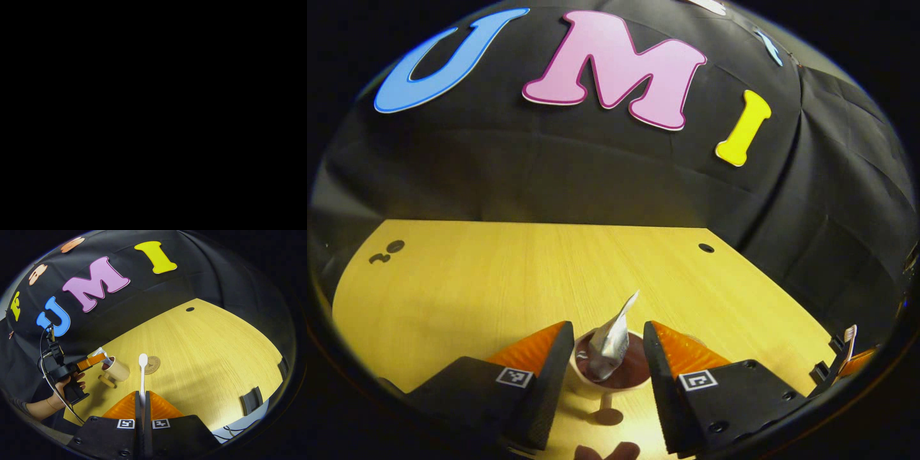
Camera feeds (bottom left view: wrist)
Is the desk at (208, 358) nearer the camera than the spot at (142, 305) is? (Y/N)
Y
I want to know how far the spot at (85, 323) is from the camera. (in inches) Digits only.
23.6
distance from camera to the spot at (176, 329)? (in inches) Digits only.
19.3
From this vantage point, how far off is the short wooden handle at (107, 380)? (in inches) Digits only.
13.2
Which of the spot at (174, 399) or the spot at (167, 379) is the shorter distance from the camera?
spot at (174, 399)
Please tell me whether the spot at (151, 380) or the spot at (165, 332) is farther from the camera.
spot at (165, 332)
